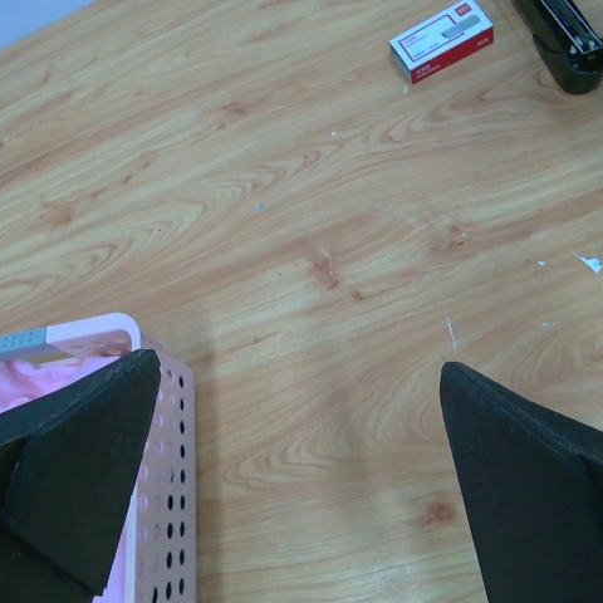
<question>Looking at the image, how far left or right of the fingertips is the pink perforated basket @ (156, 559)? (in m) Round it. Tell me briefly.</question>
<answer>The side-to-side move that centers the gripper on the pink perforated basket @ (156, 559) is 0.07m left.</answer>
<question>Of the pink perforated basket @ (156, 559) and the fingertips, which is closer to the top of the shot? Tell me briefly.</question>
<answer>The fingertips are closer to the top edge than the pink perforated basket @ (156, 559).</answer>
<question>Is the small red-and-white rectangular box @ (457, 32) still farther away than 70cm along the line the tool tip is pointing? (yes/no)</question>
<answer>no</answer>
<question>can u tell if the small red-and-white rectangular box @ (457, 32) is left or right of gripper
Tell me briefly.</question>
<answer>For alignment with the small red-and-white rectangular box @ (457, 32), the direction of travel is right.</answer>
